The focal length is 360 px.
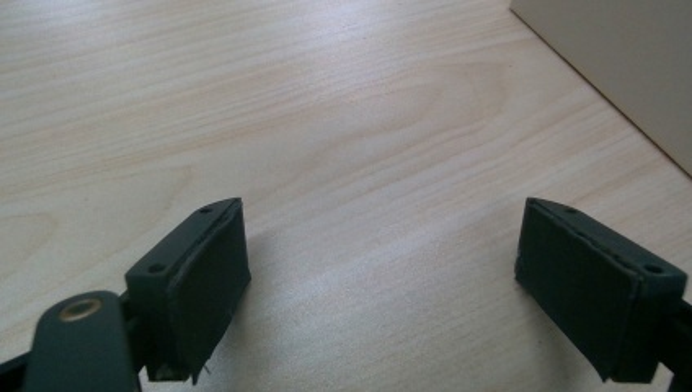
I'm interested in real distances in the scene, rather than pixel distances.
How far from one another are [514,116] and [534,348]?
0.104 m

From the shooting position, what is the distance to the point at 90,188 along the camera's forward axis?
151 millimetres

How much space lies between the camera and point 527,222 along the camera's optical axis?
9.9 centimetres

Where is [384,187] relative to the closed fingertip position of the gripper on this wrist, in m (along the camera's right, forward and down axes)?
(0.007, 0.037, -0.011)

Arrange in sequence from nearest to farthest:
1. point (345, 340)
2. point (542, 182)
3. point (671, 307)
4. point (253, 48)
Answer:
point (671, 307), point (345, 340), point (542, 182), point (253, 48)

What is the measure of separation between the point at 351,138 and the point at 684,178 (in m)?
0.147

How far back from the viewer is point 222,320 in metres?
0.085

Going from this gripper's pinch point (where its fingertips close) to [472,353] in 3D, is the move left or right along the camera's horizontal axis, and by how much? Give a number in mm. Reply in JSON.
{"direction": "right", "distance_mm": 33}

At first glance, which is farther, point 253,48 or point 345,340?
point 253,48

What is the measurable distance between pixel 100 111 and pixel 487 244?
188 millimetres

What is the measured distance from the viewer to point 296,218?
0.144 meters

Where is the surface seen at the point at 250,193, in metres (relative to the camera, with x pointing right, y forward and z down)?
(-0.040, 0.150, -0.001)

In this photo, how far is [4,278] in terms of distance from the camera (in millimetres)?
133

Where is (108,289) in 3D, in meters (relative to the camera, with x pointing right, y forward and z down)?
(-0.088, 0.131, 0.035)

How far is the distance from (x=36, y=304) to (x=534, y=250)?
0.169 m

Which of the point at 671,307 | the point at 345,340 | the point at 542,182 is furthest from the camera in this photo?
the point at 542,182

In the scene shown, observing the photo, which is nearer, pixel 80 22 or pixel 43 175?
pixel 43 175

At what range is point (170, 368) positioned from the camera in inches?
2.72

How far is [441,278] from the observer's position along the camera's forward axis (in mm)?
132

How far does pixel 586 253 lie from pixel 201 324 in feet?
0.278

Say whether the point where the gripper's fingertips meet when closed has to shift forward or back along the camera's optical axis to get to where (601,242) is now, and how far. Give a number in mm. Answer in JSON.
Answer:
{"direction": "back", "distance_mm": 38}

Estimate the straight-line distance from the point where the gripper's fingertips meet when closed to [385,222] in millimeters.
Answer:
30

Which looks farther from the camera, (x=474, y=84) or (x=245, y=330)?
(x=474, y=84)

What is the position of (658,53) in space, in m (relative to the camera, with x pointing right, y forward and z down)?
(0.133, 0.150, -0.061)

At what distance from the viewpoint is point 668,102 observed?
0.153 metres

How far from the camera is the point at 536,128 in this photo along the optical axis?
16.7 cm

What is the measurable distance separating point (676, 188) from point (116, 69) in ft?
0.900
